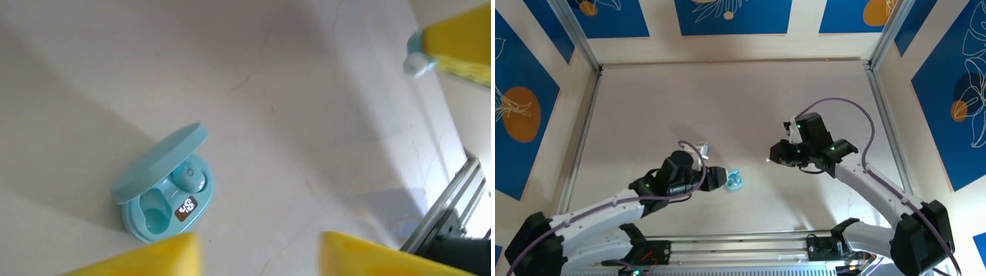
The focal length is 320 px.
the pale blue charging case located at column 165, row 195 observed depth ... 18.0 cm.
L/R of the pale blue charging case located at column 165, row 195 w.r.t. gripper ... Left.
